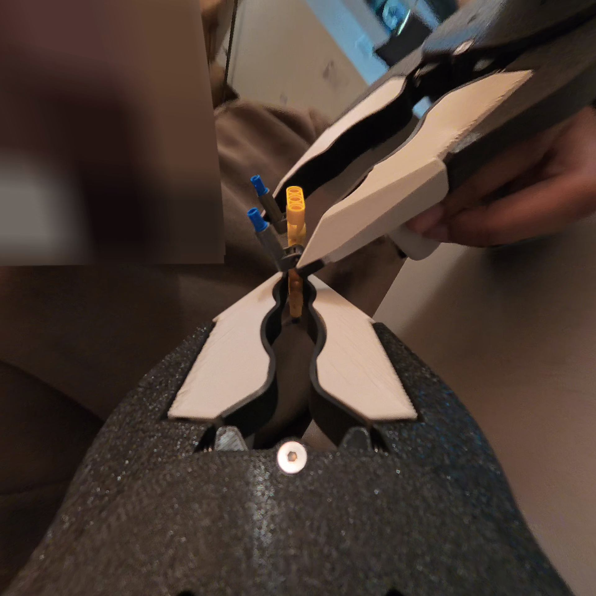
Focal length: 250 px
Operator: does point (385,32) sit closer to the lens than point (485,101) does
(1) Yes (2) No
Robot: (2)
Operator: Please determine whether point (588,364) is closer to the camera than point (329,16).
(1) Yes (2) No
Robot: (1)
Operator: Which is the far one, point (272,118) or point (234,355)?
(1) point (234,355) (2) point (272,118)
Robot: (2)
Operator: Point (272,118) to point (548,204), how far?
(1) 29.9 centimetres (2) 21.0 centimetres
Robot: (1)
Operator: Please report the distance between the lens and point (548,204).
(1) 9.3 centimetres (2) 4.3 centimetres
Robot: (1)
Operator: What is the direct line distance between point (588,364) and point (234,355)?
(1) 4.1 centimetres (2) 7.6 centimetres (3) 26.7 centimetres (4) 14.3 centimetres
Robot: (4)
